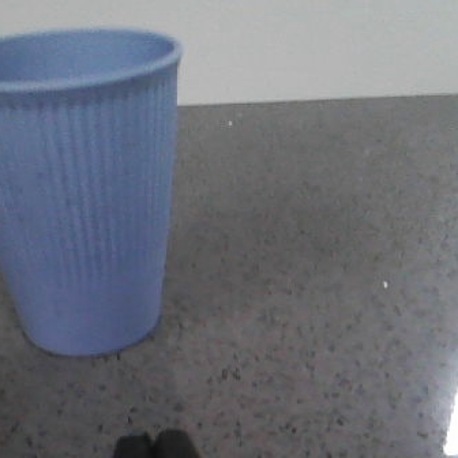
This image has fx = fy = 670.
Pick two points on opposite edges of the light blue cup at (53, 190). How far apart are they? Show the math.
Real size ≈ 12.0 cm
Edge pixels: (53, 32), (53, 350)
Size in the image = 350 - 32 = 318 px
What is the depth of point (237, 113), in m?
0.48
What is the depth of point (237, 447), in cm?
20.7
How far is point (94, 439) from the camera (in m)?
0.21
